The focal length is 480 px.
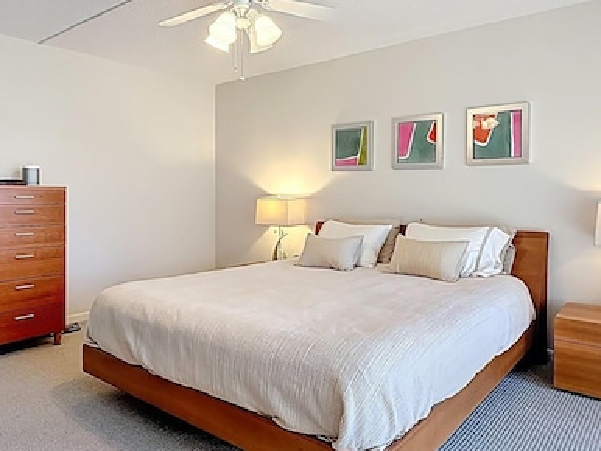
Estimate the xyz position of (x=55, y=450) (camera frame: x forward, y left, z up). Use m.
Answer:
(2.32, 1.19, -1.09)

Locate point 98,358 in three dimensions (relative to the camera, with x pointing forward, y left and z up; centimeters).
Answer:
(282, 118, -78)

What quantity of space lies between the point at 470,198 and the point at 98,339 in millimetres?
2931

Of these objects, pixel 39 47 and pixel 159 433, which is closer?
pixel 159 433

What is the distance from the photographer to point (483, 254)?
347 centimetres

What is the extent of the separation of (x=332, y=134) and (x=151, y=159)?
1948 millimetres

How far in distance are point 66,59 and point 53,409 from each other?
3.13m

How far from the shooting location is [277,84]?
5.16 metres

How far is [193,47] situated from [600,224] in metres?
3.48

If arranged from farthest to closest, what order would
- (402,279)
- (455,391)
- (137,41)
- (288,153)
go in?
1. (288,153)
2. (137,41)
3. (402,279)
4. (455,391)

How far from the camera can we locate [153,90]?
5085 mm

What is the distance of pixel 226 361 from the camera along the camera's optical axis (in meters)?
2.08

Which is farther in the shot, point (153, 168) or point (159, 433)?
point (153, 168)

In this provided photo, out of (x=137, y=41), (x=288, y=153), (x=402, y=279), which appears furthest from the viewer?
(x=288, y=153)

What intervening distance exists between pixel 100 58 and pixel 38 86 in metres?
0.67

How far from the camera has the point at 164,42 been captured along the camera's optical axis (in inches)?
163

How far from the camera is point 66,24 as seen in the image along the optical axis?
369 cm

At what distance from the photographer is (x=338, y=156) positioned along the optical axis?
471 centimetres

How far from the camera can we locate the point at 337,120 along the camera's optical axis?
471 cm

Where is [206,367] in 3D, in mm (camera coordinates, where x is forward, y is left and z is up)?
(2156, 422, -636)

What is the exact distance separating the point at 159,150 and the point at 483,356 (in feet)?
13.0

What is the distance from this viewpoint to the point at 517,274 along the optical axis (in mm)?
3562

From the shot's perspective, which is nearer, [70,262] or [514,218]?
[514,218]
